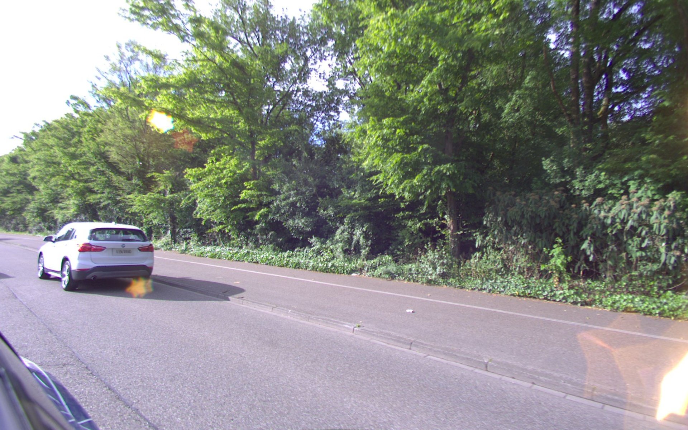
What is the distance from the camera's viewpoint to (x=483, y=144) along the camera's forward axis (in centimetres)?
1146

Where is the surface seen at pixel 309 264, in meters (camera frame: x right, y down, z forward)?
(-1.03, 1.72, 12.56)

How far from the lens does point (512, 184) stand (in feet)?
41.8

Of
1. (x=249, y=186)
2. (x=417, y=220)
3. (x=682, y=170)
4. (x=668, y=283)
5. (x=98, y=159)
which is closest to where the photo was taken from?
(x=668, y=283)

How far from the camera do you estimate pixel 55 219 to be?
39797mm

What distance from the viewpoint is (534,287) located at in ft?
25.4

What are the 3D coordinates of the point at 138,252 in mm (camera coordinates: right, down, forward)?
(-4176, 784, 7467)

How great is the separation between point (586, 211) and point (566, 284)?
1.80 meters

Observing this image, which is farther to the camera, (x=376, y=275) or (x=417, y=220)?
(x=417, y=220)

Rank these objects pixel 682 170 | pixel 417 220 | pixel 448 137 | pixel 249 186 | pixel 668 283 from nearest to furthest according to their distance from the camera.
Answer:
pixel 668 283, pixel 682 170, pixel 448 137, pixel 417 220, pixel 249 186

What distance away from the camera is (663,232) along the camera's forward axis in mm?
6667

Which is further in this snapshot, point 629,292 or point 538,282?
point 538,282

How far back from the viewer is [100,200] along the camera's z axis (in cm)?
2940

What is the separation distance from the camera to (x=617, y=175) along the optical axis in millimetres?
8509

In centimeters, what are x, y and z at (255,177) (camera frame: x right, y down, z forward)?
(-387, -166, 1663)

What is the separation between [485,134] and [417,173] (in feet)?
8.93

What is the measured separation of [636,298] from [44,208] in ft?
167

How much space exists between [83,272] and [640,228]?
11381mm

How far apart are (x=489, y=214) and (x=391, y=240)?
10.9 ft

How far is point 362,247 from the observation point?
11.8 meters

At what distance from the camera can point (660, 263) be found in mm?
7034

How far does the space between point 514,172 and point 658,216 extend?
6.50 metres

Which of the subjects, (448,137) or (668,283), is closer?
(668,283)
